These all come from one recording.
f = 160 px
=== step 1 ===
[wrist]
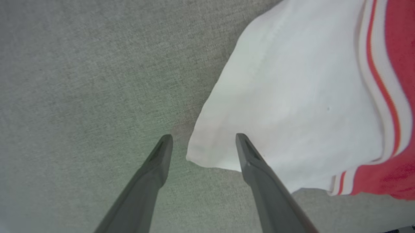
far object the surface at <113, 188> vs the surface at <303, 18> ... The surface at <113, 188>.
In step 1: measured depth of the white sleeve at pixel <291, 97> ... 10.3 cm.
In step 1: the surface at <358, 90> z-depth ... 10.0 cm.
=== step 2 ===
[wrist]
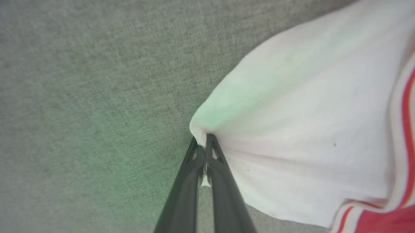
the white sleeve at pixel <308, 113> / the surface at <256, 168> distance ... 4.1 cm.
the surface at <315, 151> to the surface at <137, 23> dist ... 11.2 cm.
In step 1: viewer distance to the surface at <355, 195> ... 12.4 cm.
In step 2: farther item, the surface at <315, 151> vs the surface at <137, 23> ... The surface at <315, 151>.
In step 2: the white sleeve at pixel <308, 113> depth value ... 8.1 cm.
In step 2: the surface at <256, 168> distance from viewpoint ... 9.2 cm.
